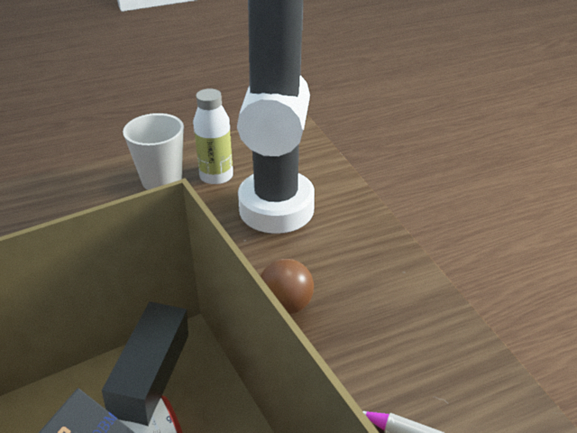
Input: I'm checking: the bottle located at x=212, y=138 further than 450 mm from the camera?
Output: yes
Input: the depth at the cup located at x=158, y=156? Answer in a sentence.
Output: From the viewpoint of this photo, the cup located at x=158, y=156 is 757 mm away.
Input: Work out how far the spot at x=44, y=245 is from the camera's viewpoint. Answer in a sentence.
Output: In this image, the depth of the spot at x=44, y=245 is roughly 497 mm.
Input: The block located at x=146, y=363 or the ball located at x=289, y=283, farther from camera? Answer in a sentence.
Output: When the block located at x=146, y=363 and the ball located at x=289, y=283 are compared by camera distance, the farther is the ball.
Input: the depth at the spot at x=236, y=274? Answer in a sentence.
Output: The spot at x=236, y=274 is at a depth of 478 mm.
